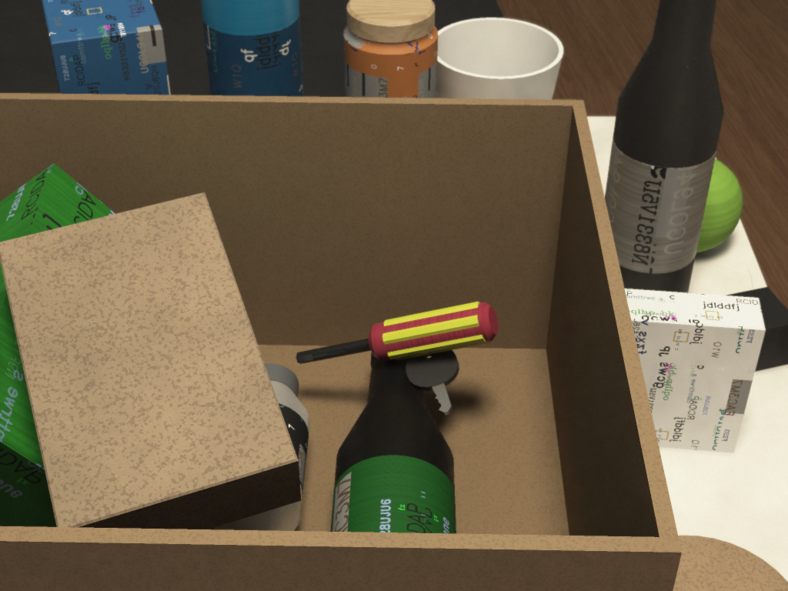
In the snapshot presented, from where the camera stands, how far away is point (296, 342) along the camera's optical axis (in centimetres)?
72.2

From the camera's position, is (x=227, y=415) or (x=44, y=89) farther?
(x=44, y=89)

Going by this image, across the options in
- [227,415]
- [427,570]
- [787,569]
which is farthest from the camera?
[787,569]

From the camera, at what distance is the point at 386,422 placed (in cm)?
58.6

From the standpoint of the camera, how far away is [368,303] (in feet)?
2.302

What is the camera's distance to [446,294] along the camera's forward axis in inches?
27.41

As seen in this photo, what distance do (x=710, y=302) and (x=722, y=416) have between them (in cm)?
6.7

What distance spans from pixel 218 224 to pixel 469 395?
17.4 centimetres

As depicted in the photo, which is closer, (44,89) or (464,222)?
(464,222)

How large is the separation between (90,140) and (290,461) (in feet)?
0.882

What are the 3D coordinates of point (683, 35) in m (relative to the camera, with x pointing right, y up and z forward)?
(0.156, 0.140, 0.639)

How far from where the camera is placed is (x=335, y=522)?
55.7cm

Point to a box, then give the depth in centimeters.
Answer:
[696,363], 62.0 centimeters

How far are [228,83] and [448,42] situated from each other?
6.20 inches

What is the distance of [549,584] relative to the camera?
1.307 ft

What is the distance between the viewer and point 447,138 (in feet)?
2.070

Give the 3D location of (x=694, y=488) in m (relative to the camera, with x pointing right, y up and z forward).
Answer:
(0.161, -0.103, 0.637)

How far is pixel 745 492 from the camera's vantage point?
635 millimetres
